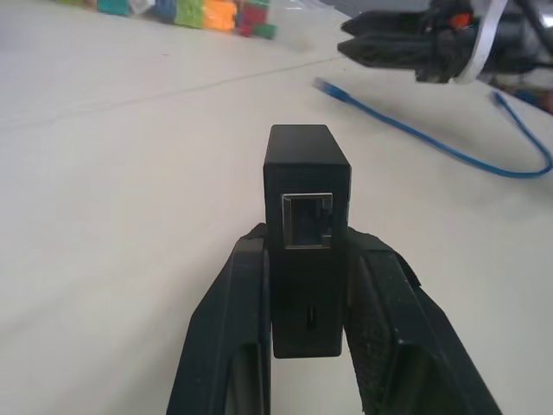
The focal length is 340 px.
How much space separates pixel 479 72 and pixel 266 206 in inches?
10.46

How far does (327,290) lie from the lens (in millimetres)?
84

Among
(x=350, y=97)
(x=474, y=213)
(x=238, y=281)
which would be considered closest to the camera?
(x=238, y=281)

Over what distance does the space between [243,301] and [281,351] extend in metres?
0.03

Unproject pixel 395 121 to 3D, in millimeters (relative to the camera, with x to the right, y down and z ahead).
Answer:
(123, -90, 350)

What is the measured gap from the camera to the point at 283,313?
0.09 meters

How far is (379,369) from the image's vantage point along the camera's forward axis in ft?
0.21

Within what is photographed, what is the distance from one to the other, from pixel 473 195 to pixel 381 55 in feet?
0.46

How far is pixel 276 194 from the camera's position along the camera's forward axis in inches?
3.12

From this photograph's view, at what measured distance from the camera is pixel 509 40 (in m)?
0.25

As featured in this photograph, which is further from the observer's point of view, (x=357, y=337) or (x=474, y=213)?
(x=474, y=213)

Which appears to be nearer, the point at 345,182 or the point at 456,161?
the point at 345,182

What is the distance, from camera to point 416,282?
0.229 ft

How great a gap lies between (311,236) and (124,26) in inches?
15.98

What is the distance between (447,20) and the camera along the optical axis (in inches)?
10.21

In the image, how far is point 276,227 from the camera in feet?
0.27

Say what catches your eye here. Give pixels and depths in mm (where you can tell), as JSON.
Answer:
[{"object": "blue Ethernet cable", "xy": [449, 150]}, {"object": "metal-rimmed port", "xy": [308, 221], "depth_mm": 79}]

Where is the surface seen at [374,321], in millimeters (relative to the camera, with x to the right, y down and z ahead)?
(19, 22, 65)
